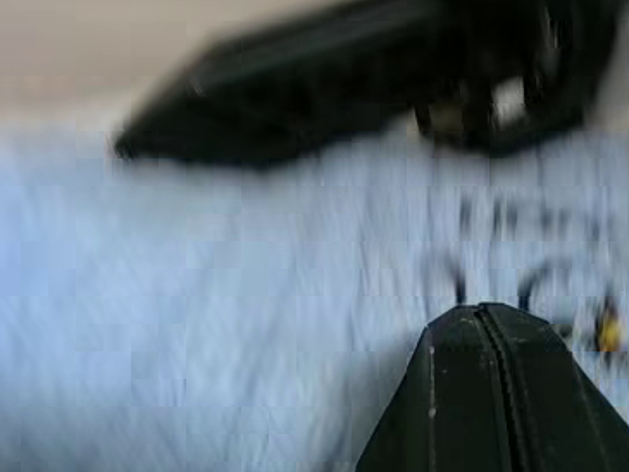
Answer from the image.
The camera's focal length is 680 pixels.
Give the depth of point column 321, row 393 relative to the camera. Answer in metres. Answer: 0.088 meters
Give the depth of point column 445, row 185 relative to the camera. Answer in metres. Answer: 0.147 meters
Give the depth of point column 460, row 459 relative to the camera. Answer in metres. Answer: 0.060 meters
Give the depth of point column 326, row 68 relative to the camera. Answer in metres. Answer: 0.136 meters
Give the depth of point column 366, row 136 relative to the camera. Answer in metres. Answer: 0.151 meters
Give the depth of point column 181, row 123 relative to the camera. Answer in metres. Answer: 0.132 meters
